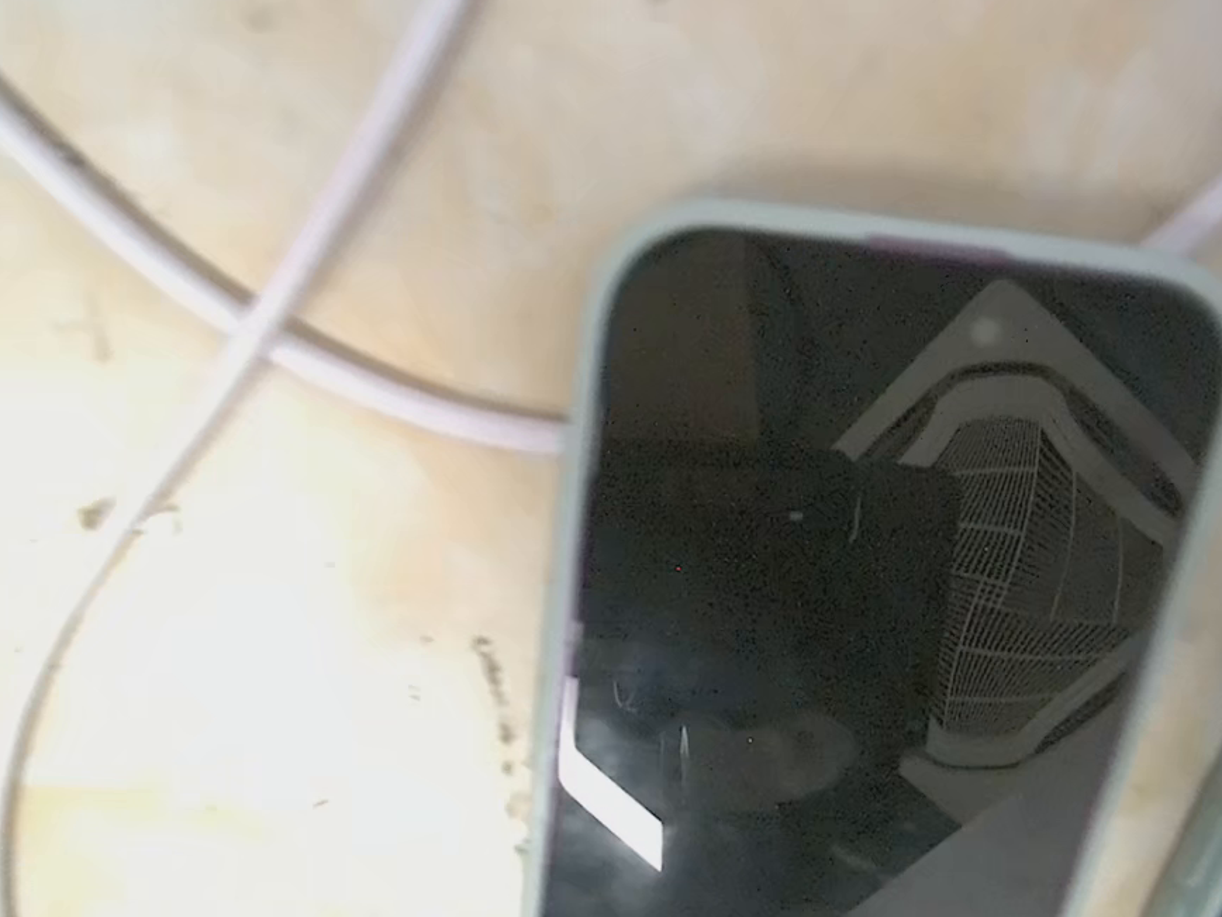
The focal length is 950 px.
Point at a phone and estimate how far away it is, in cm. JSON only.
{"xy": [901, 433], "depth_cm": 11.6}
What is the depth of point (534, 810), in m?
0.137
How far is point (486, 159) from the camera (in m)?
0.114
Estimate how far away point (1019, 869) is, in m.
0.135
